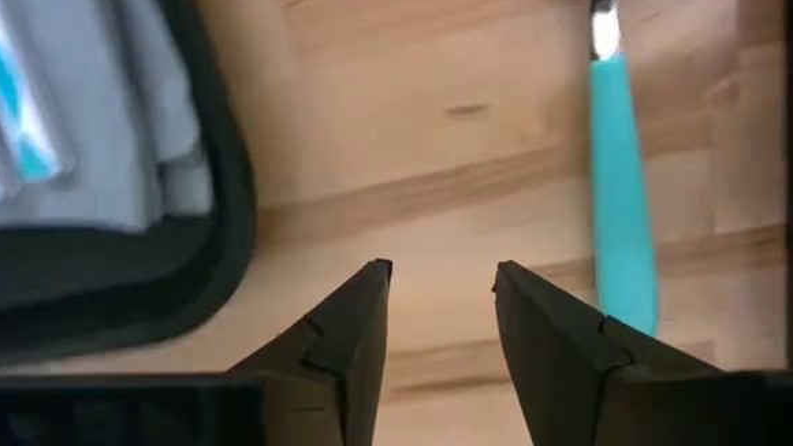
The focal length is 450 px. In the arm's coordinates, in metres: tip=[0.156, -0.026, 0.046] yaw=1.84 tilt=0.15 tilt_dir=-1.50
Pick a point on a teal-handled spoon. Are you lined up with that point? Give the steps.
Teal-handled spoon: at (617, 199)
Where the gripper would land: (461, 210)
Gap right in the picture ≈ 0.049 m
Gap up in the picture ≈ 0.010 m
Picture right, in the arm's axes = (cos(yaw), sin(yaw)) = (cos(1.84), sin(1.84)) = (-0.266, 0.964)
Picture up, in the arm's axes = (-sin(yaw), cos(yaw)) = (-0.964, -0.266)
Move = gap right × picture right + gap up × picture up = 0.049 × (-0.266, 0.964) + 0.010 × (-0.964, -0.266) = (-0.023, 0.045) m
New position = tip + move = (0.156, -0.026) + (-0.023, 0.045) = (0.133, 0.019) m
Length of the move = √((-0.023)² + 0.045²) = 0.051 m
Lined up (within 0.02 m)? 0.051 ≥ 0.02, so no
